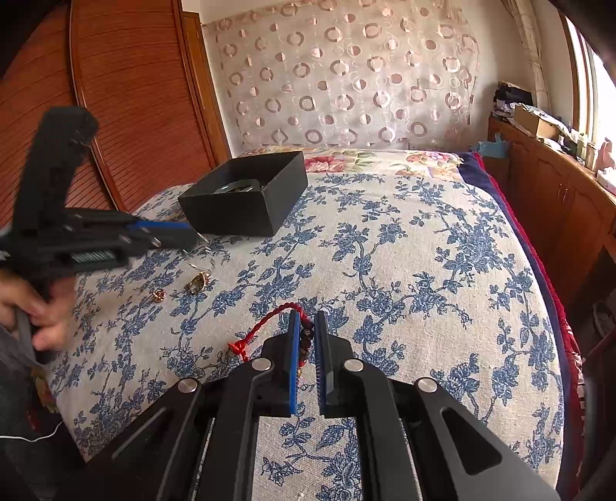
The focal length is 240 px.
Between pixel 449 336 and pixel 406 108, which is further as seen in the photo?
pixel 406 108

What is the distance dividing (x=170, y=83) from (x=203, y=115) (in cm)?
32.5

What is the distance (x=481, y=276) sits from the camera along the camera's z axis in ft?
0.56

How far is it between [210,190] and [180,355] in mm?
239

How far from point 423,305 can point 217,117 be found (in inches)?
97.47

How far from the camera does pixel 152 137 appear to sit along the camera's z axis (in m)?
0.86

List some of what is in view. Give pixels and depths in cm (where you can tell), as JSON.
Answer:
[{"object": "gold ring", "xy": [198, 283]}, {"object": "small flower stud", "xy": [158, 295], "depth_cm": 21.2}, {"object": "red cord bracelet", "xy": [266, 328]}]

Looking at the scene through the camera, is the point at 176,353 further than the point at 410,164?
No

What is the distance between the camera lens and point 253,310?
0.19 metres

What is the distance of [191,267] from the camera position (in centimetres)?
24.5

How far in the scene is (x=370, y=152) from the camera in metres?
1.20

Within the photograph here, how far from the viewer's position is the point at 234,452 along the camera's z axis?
4.3 cm

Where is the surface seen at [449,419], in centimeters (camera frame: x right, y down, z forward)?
(4.5, 5.0, 5.2)

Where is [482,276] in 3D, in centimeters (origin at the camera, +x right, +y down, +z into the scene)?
(15.8, 1.4, 17.1)

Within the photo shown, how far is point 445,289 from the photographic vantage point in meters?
0.17

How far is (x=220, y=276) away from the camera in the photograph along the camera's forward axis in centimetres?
22.6

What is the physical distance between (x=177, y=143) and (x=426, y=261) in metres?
1.32

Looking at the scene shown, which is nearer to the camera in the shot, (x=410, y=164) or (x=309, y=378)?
(x=309, y=378)
